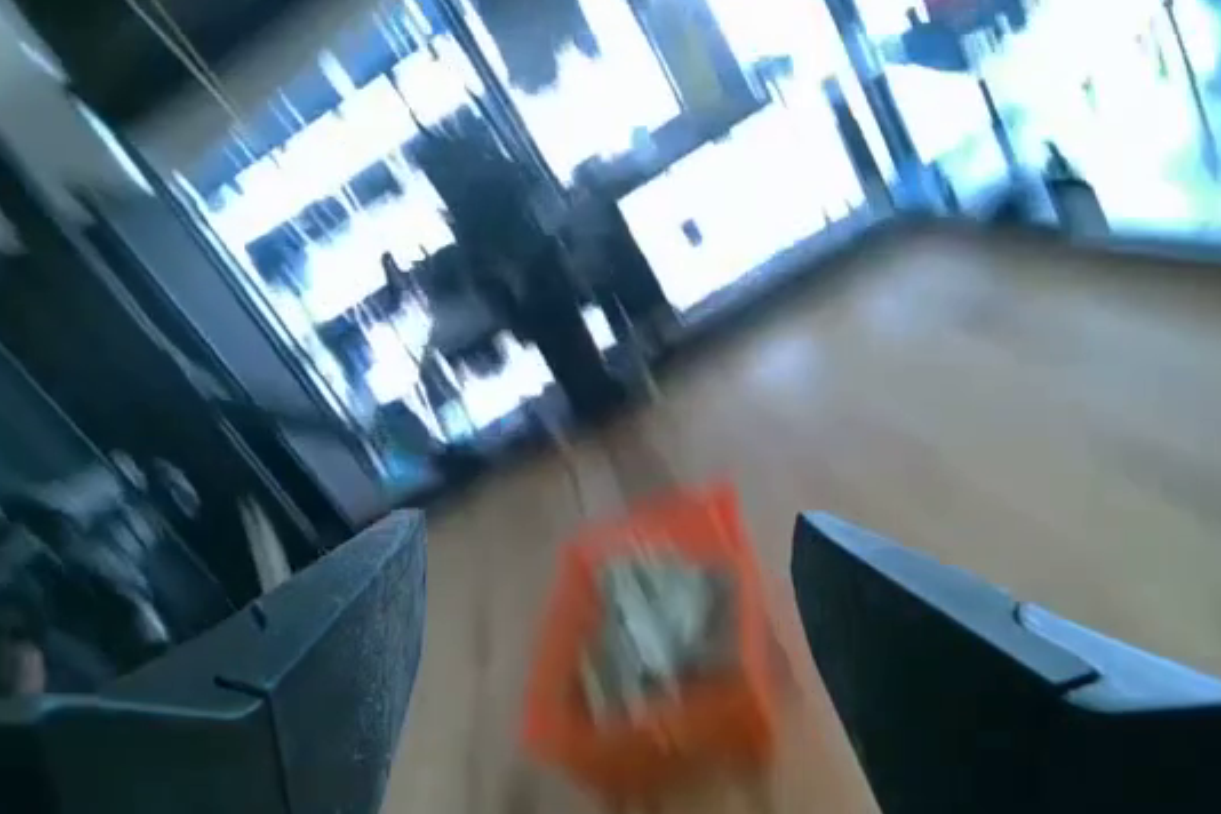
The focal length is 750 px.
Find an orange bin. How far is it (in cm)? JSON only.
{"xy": [703, 732], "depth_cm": 29.7}
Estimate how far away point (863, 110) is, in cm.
92.8
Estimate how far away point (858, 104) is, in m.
0.925
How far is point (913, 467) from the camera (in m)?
0.436
